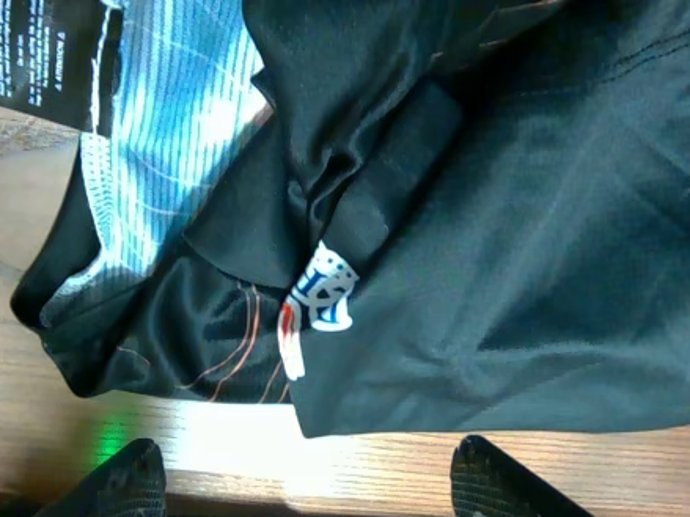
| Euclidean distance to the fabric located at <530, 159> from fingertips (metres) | 0.102 |
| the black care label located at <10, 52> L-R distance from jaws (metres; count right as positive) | -0.071 |
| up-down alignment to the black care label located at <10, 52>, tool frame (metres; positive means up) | 0.069 |
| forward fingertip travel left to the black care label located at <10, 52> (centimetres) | 6.2 |
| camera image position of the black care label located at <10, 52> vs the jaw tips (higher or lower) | higher |
